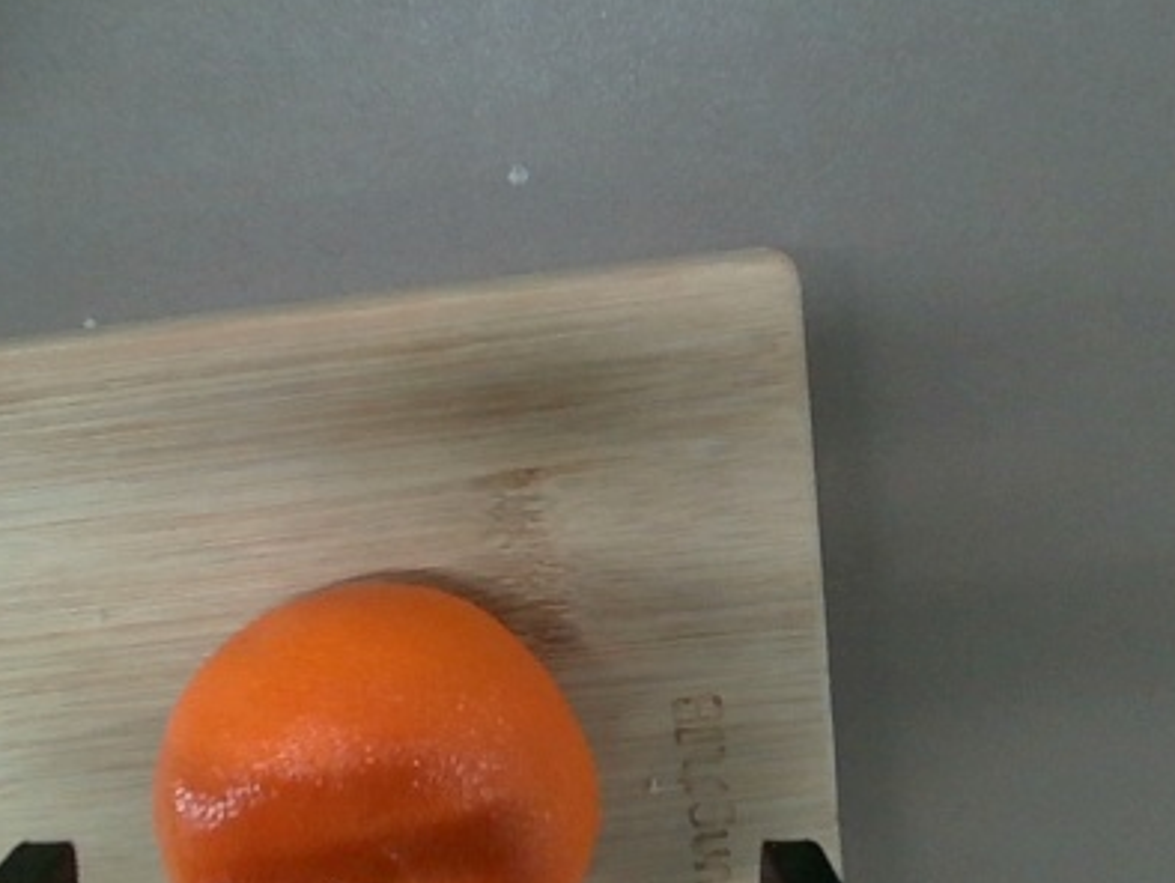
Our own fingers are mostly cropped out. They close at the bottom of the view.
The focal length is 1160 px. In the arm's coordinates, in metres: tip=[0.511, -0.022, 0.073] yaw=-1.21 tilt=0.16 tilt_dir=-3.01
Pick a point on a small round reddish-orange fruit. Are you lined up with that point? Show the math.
Small round reddish-orange fruit: at (383, 809)
Going straight down, the gripper lands at: (429, 825)
Error right in the image ≈ -0.007 m
Error up in the image ≈ 0.002 m
Image right, in the arm's axes = (cos(yaw), sin(yaw)) = (cos(-1.21), sin(-1.21)) = (0.353, -0.936)
Image up, in the arm's axes = (-sin(yaw), cos(yaw)) = (0.936, 0.353)
Move = error right × image right + error up × image up = -0.007 × (0.353, -0.936) + 0.002 × (0.936, 0.353) = (-0.001, 0.007) m
Target = tip + move = (0.511, -0.022) + (-0.001, 0.007) = (0.510, -0.015) m
Length of the move = √((-0.001)² + 0.007²) = 0.007 m
Lined up (within 0.02 m)? 0.007 < 0.02, so yes
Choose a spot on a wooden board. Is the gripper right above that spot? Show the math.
Wooden board: at (430, 451)
Going straight down, the gripper lands at: (429, 825)
Error right in the image ≈ -0.003 m
Error up in the image ≈ 0.042 m
Image right, in the arm's axes = (cos(yaw), sin(yaw)) = (cos(-1.21), sin(-1.21)) = (0.353, -0.936)
Image up, in the arm's axes = (-sin(yaw), cos(yaw)) = (0.936, 0.353)
Move = error right × image right + error up × image up = -0.003 × (0.353, -0.936) + 0.042 × (0.936, 0.353) = (0.038, 0.018) m
Target = tip + move = (0.511, -0.022) + (0.038, 0.018) = (0.549, -0.004) m
Length of the move = √(0.038² + 0.018²) = 0.042 m
Lined up (within 0.02 m)? 0.042 ≥ 0.02, so no
